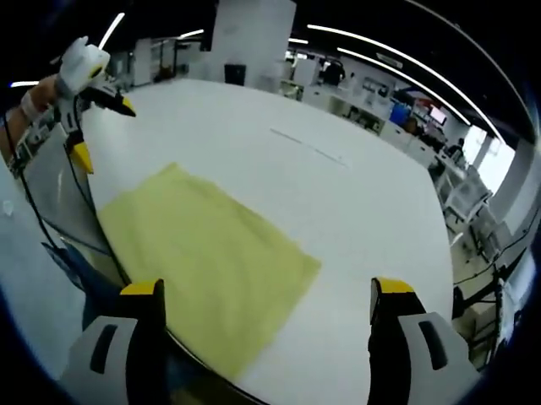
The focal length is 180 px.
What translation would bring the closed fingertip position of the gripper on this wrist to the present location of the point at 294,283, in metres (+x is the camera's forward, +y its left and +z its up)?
(0.098, -0.026, -0.055)

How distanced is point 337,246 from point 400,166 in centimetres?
62.6

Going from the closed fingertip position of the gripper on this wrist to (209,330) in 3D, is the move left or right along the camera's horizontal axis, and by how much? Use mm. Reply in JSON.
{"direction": "left", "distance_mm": 78}

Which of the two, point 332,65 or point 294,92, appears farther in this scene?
point 332,65

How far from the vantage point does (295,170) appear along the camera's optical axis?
43.1 cm

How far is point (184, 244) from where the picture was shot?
0.239m

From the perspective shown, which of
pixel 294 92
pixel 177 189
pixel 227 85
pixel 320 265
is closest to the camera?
pixel 320 265

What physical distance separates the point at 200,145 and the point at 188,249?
32.3 centimetres

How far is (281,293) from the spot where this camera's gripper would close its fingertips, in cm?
10.6

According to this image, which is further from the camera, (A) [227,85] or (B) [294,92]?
(B) [294,92]

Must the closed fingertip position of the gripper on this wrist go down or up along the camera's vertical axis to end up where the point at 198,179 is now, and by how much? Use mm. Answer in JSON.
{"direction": "up", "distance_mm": 104}

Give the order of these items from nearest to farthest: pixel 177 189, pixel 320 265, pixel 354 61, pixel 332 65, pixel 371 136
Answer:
pixel 320 265 → pixel 177 189 → pixel 371 136 → pixel 332 65 → pixel 354 61

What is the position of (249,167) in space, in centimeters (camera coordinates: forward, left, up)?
(41.0, 4.0, 8.4)

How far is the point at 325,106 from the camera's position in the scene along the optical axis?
206.1cm

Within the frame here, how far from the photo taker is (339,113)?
2567mm

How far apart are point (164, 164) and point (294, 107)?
2.639 feet

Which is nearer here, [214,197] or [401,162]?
[214,197]

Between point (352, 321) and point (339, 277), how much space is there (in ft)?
0.249

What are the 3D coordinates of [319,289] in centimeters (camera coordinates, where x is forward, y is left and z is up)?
(22.7, -7.4, -12.3)

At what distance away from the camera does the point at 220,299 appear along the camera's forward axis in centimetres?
19.3

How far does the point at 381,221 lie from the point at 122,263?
0.507m

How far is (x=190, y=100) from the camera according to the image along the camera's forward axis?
0.797 m

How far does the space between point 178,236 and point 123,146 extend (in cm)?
43.1

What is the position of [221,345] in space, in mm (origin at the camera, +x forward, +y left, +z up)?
(151, 51, -161)

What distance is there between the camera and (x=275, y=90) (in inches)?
105.40

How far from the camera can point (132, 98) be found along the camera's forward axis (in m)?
0.915

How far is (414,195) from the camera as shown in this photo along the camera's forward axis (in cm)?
47.8
